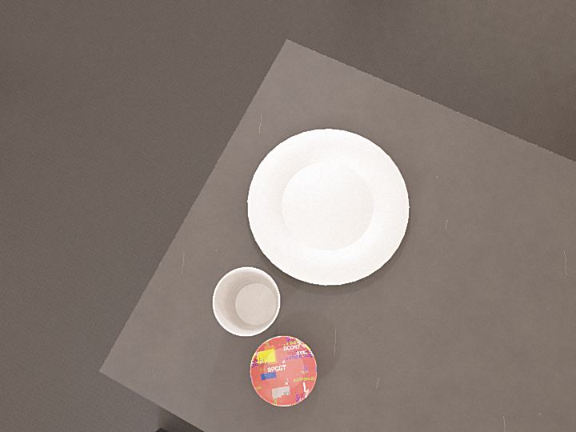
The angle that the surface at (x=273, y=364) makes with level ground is 0°.
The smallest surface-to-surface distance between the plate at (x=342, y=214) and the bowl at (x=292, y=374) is 3 in.
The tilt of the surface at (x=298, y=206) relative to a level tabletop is 0°.
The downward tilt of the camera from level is 77°.
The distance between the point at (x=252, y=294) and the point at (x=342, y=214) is 8 in.
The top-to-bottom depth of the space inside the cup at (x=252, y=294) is 5 in.
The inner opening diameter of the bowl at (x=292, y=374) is 4 in.
